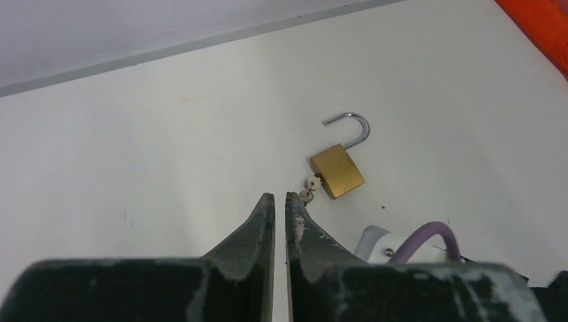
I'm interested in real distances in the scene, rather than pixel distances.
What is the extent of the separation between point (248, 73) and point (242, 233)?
46.1cm

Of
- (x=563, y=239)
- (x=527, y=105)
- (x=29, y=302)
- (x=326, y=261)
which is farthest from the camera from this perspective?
(x=527, y=105)

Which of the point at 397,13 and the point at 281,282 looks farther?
the point at 397,13

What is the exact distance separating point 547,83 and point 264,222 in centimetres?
64.3

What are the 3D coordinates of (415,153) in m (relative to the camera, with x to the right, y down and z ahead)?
(0.195, -0.012, 0.483)

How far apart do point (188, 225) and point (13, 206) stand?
0.767 feet

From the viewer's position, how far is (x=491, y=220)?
448 mm

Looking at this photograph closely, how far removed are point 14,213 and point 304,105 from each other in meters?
0.424

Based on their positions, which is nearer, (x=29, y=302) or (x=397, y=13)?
(x=29, y=302)

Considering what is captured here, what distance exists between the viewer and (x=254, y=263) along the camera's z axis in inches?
2.87

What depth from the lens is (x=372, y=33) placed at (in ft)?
1.871

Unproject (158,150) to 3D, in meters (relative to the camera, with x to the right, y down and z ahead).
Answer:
(-0.180, -0.015, 0.469)

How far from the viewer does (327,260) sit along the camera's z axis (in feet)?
0.248

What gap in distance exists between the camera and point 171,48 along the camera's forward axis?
1.796 feet

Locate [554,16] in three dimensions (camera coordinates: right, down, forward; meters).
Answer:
(0.489, -0.261, 0.583)

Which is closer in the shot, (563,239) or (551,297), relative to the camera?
(551,297)

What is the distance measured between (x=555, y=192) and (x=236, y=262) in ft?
1.843

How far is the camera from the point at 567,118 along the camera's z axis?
1.693ft

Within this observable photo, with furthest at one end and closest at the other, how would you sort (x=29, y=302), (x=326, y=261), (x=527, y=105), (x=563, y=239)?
(x=527, y=105) → (x=563, y=239) → (x=326, y=261) → (x=29, y=302)

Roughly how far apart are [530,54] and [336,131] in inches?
15.28

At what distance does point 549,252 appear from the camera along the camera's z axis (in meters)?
0.434

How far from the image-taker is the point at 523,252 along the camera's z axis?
43.3 centimetres

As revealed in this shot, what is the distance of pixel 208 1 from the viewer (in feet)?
1.652
